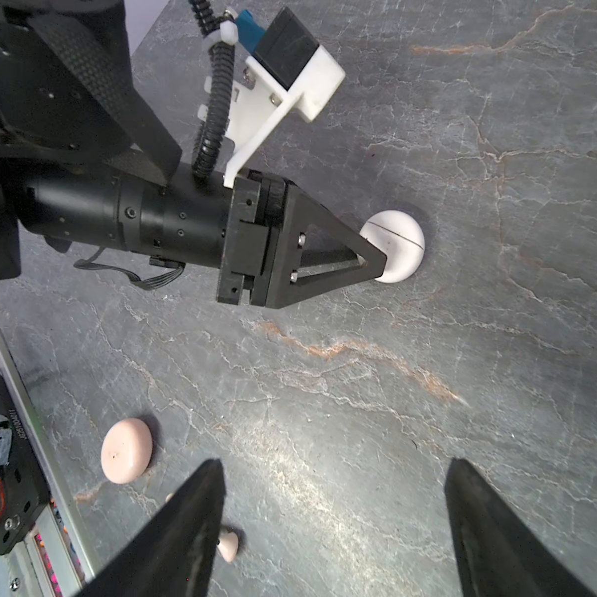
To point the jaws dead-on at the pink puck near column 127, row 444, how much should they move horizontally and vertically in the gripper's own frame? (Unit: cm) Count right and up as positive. -17.7, -15.2
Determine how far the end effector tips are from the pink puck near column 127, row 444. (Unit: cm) 27.1
